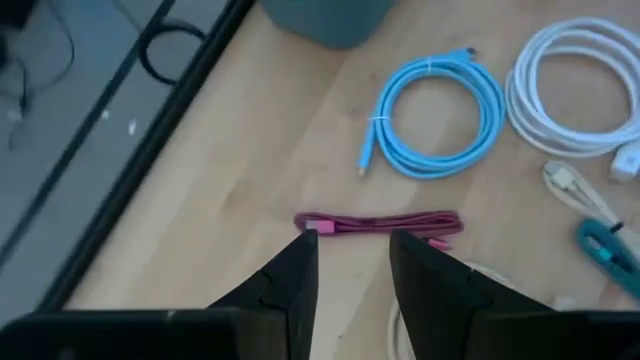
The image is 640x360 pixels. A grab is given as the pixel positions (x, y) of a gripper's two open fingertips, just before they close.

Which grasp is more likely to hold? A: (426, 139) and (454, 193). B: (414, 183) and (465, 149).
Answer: A

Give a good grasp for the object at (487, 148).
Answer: [[395, 66], [412, 98]]

